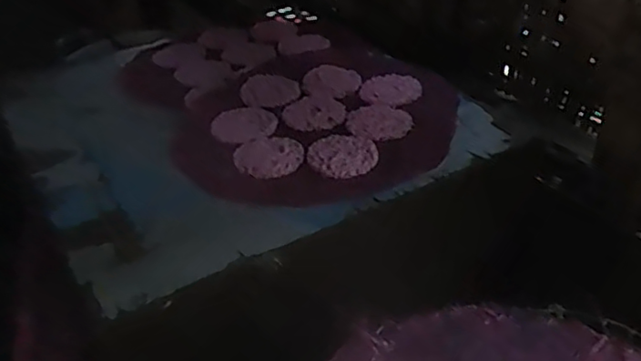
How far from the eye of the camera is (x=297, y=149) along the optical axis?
28.96 inches

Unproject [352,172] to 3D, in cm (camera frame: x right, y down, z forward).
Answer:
(3.5, -0.8, 70.3)

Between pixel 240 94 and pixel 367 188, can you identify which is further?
pixel 240 94

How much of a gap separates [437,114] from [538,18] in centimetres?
29.1

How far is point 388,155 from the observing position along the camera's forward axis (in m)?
0.726

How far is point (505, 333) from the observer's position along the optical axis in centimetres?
54.6

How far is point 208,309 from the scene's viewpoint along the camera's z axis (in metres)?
0.818

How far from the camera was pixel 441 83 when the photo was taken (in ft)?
2.795

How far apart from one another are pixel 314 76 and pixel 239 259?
0.359 metres

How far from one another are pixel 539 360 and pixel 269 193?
0.324 meters

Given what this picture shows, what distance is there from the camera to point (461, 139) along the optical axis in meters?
0.739

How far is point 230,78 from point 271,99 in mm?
109

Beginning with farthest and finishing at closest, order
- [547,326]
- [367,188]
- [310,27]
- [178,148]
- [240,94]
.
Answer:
1. [310,27]
2. [240,94]
3. [178,148]
4. [367,188]
5. [547,326]

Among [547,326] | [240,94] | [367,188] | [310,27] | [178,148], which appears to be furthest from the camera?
[310,27]

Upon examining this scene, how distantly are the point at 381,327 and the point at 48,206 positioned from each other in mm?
412

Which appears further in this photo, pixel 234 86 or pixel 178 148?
pixel 234 86

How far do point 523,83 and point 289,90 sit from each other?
15.65 inches

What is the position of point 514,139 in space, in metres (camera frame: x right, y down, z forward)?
(0.224, -0.048, 0.742)

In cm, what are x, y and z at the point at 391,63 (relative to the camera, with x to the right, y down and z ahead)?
(10.8, -17.9, 98.9)

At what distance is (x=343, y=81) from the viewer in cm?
85.8

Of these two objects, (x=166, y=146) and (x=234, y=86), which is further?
(x=234, y=86)

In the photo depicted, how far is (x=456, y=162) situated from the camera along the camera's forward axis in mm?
710

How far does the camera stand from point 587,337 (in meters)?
0.534
